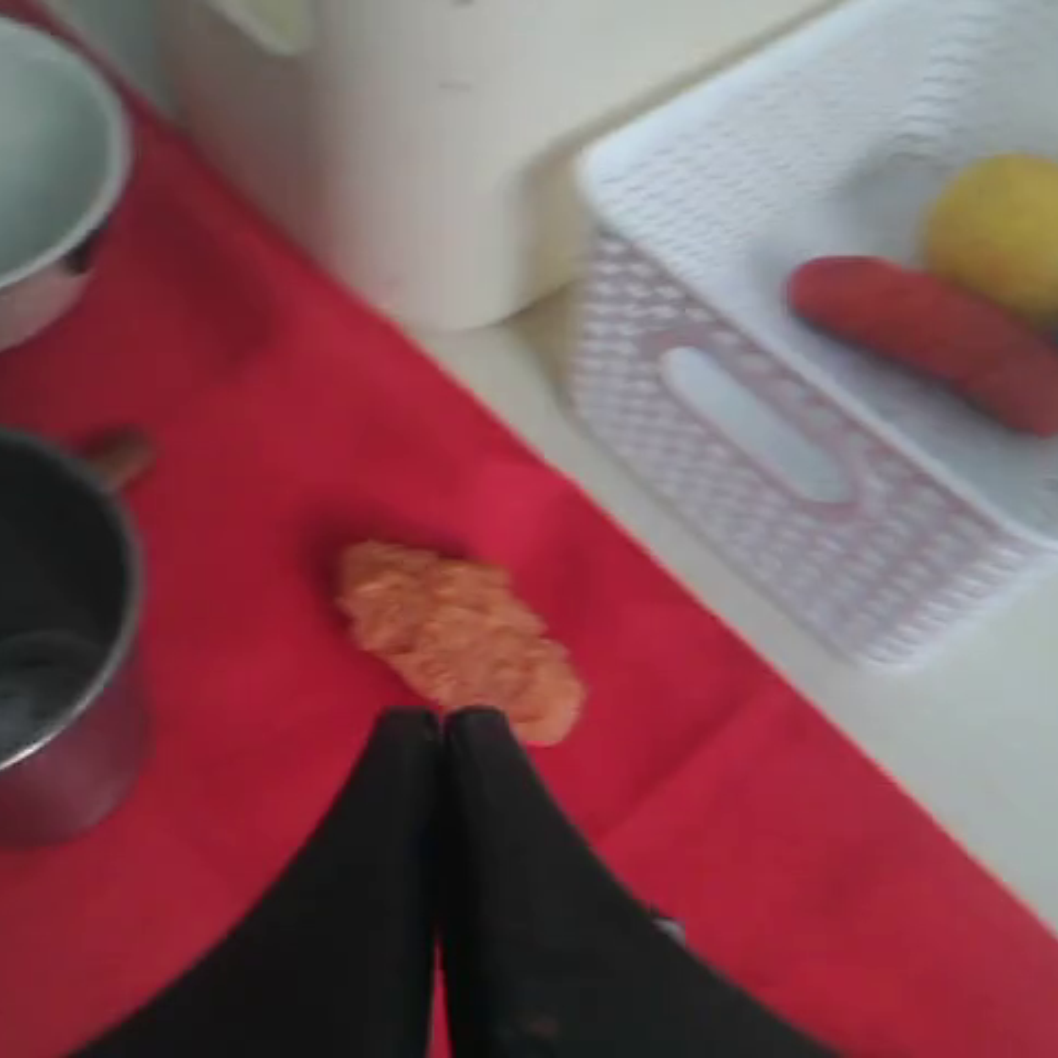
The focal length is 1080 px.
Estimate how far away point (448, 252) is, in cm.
31.3
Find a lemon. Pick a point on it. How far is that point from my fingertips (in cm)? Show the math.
Where the fingertips would meet: at (428, 775), depth ≈ 12.0 cm
Lemon: at (1019, 230), depth ≈ 34.0 cm
Forward = object depth - fingertip depth = 34.0 - 12.0 = 22.0 cm
Right of the fingertips ≈ 18.2 cm
Down from the fingertips ≈ -11.1 cm
Distance = √(forward² + right² + down²) = √(22.0² + 18.2² + (-11.1)²) = 30.6 cm
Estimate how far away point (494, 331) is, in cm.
35.5
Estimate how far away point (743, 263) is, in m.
0.378
